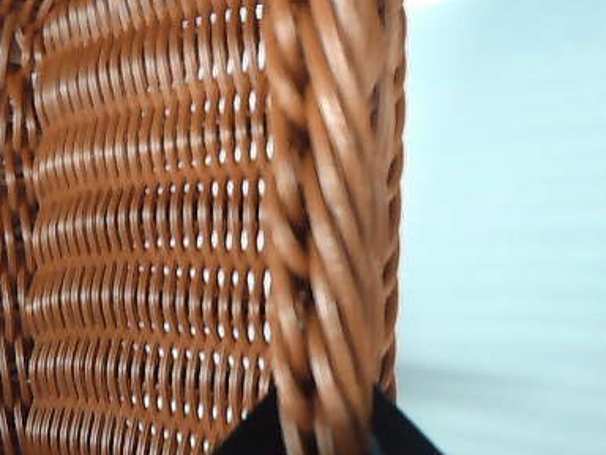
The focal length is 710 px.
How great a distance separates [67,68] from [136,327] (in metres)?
0.094

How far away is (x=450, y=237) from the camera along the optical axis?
0.347 metres

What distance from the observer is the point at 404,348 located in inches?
13.34

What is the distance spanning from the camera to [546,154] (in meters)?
0.333

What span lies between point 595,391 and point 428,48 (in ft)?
0.689

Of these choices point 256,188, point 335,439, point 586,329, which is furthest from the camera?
point 586,329

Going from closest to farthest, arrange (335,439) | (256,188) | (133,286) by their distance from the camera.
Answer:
(335,439) < (256,188) < (133,286)

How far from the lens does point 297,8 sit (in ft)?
0.344

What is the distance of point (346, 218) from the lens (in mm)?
100

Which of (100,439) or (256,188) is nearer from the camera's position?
(256,188)

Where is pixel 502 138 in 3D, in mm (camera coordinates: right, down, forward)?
(99, -44, 350)

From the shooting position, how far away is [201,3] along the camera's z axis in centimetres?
20.7

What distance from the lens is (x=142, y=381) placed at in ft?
0.690

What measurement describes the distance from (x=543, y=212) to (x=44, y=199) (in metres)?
0.212

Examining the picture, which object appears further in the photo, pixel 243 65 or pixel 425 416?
pixel 425 416

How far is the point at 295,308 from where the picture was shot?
0.102 metres

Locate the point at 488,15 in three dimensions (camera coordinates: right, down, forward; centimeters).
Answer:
(10.0, -11.4, 38.5)

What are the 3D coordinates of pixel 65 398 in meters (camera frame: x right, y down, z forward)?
(-0.077, 0.056, 0.234)

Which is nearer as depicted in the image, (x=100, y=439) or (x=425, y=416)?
(x=100, y=439)

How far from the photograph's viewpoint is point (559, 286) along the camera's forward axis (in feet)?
1.002

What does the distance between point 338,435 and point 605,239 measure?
23.8 centimetres

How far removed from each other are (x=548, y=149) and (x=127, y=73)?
20.2cm

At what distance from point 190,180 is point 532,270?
178 millimetres
